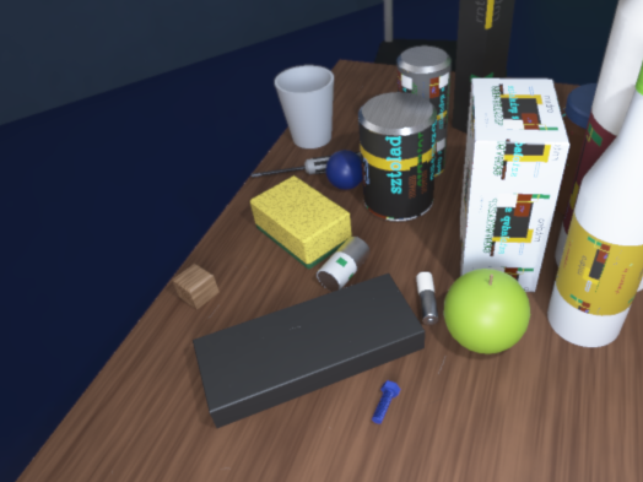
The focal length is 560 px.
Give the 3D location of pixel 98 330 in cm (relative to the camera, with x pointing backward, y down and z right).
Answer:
(-176.3, 26.9, -66.1)

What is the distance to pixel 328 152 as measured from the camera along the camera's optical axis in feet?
2.213

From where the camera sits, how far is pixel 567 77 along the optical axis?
2598mm

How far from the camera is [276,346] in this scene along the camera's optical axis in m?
0.445

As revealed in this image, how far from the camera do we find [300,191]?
1.849 feet

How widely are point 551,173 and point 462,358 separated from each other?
162 millimetres

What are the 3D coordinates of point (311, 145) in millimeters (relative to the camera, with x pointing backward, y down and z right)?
(-681, -115, -11)

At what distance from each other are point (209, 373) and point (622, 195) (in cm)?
31.8

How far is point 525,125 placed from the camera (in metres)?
0.399

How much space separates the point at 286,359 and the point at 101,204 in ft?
6.469

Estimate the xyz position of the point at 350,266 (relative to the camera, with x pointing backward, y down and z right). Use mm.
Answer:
(-505, 23, 27)

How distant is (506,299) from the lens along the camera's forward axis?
40.7 centimetres

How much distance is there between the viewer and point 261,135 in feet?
8.109

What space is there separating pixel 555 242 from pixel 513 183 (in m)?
0.151

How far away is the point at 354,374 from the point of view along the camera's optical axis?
1.454ft

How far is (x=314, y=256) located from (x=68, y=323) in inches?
58.88

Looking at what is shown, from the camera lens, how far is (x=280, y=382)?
1.379ft

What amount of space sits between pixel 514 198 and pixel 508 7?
27.5 cm
